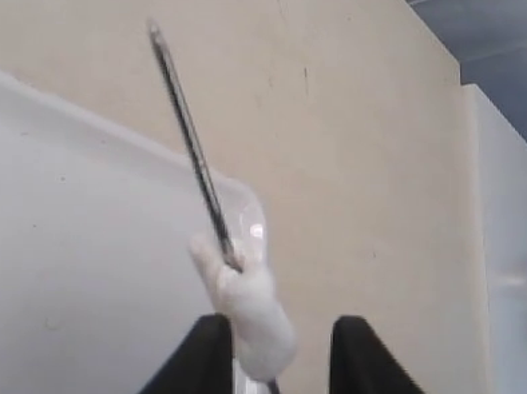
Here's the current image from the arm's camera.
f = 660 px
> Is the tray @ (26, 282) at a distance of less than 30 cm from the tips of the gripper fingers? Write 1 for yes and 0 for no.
1
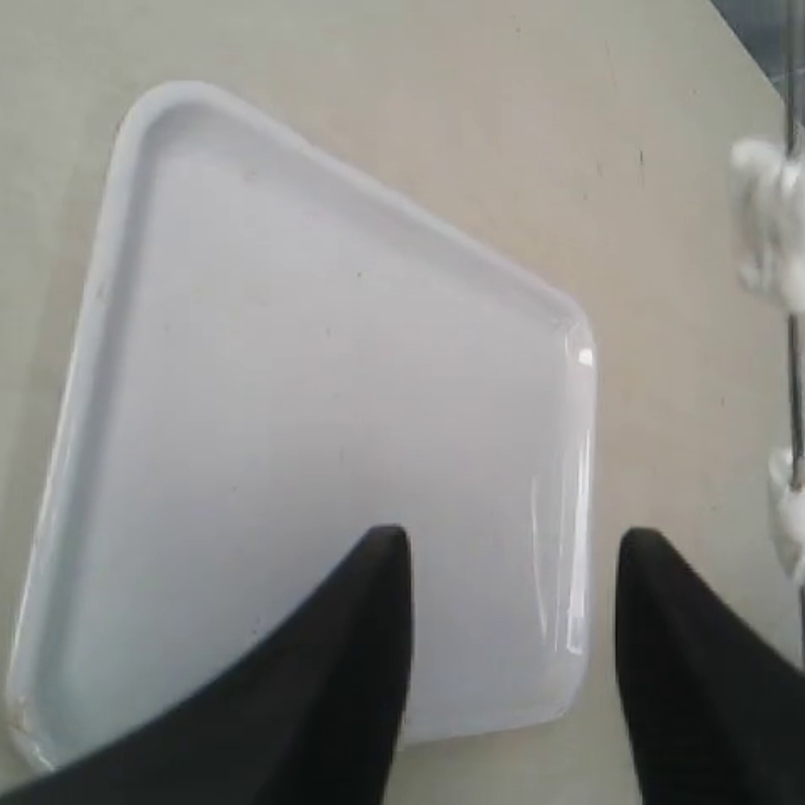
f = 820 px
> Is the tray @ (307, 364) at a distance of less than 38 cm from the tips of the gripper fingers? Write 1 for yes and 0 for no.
1
